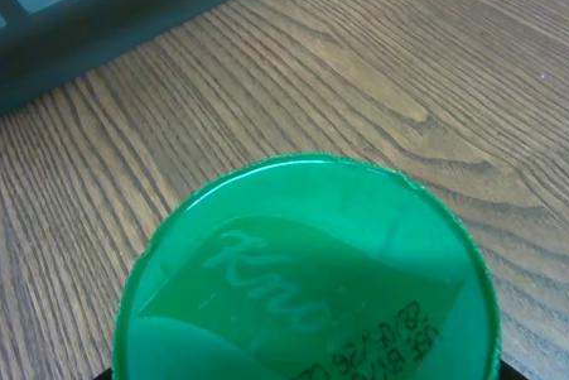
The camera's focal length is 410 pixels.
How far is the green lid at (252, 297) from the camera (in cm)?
7.0
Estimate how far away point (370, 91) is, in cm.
21.1
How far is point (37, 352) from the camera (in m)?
0.16
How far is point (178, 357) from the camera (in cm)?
6.7
